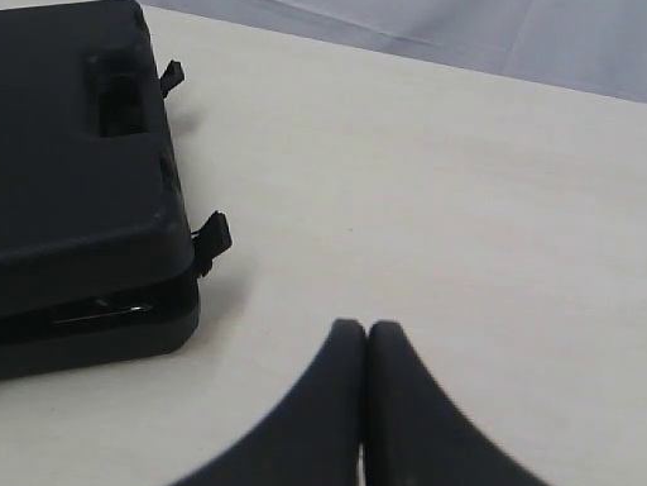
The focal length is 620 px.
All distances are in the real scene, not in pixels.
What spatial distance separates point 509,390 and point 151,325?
0.594 ft

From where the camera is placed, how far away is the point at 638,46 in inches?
34.16

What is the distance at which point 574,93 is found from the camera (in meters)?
0.614

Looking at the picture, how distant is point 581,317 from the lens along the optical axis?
1.207ft

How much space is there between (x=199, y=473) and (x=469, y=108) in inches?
21.06

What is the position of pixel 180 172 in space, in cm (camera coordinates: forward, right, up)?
(42.9, -9.8, 4.8)

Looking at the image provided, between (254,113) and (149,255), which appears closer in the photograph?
(149,255)

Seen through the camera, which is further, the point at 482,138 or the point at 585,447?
the point at 482,138

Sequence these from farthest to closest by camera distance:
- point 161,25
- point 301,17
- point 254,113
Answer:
point 301,17 > point 161,25 > point 254,113

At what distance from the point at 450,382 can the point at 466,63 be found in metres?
0.798

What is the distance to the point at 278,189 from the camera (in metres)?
0.427

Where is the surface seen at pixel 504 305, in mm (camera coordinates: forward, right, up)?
(366, 107, -37)

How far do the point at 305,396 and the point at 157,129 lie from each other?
0.982 ft

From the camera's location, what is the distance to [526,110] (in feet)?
1.871

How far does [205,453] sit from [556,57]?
2.837ft

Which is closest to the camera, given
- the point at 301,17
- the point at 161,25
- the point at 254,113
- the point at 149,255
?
the point at 149,255

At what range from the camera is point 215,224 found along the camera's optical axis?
336 mm

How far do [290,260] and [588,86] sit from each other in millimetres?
751

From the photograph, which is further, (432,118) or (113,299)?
(432,118)

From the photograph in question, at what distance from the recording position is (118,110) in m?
0.415

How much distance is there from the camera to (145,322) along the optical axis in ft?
0.990

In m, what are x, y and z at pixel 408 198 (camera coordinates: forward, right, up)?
(0.437, 0.060, 0.032)

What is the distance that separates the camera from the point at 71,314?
0.971 ft
